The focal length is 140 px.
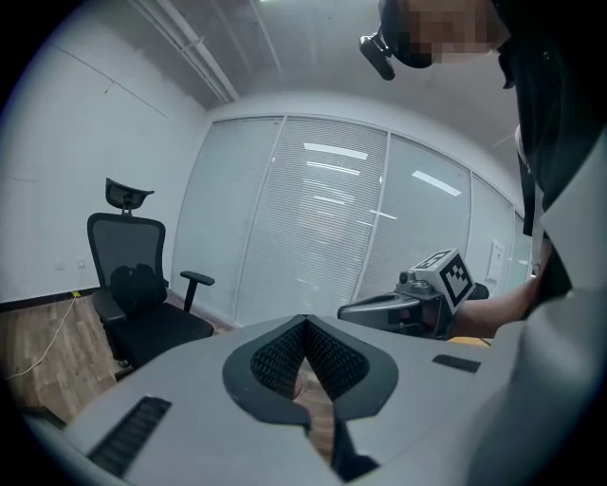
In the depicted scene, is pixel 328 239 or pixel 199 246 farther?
pixel 199 246

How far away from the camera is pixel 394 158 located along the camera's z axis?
1.05 metres

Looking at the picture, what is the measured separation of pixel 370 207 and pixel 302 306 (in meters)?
1.05

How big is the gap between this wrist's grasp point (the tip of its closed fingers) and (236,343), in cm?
6.3

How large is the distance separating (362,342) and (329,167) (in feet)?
4.43

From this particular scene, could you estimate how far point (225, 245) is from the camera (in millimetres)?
1377

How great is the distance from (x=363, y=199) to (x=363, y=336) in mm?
1233

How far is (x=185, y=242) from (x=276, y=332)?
2007 mm

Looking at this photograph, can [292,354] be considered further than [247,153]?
No

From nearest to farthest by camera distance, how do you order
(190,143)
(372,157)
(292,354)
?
(292,354), (372,157), (190,143)

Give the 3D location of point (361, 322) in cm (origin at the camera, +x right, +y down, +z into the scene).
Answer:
(6.8, 9.2, 14.8)

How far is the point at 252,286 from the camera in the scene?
1.32m

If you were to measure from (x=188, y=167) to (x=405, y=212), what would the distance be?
247.8 centimetres

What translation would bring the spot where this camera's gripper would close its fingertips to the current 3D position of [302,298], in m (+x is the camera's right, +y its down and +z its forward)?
(-0.017, 0.439, 1.123)

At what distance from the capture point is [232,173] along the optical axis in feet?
4.48

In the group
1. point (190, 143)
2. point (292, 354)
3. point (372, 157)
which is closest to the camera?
point (292, 354)

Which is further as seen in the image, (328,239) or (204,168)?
(204,168)

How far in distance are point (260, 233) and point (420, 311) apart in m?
1.30

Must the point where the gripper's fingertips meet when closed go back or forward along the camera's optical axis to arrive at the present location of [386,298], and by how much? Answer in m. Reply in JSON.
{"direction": "forward", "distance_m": 0.087}

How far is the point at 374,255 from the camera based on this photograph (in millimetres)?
1097

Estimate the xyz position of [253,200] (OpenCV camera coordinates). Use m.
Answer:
(-0.478, -0.415, 1.318)

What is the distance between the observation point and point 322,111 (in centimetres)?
115.6

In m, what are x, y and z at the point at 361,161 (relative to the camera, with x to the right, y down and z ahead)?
(0.522, -0.728, 1.123)

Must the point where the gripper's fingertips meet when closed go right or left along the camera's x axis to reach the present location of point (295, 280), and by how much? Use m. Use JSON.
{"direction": "left", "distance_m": 0.076}

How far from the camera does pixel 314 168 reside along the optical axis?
1210mm

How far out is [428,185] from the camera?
997 mm

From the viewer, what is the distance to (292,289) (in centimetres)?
125.0
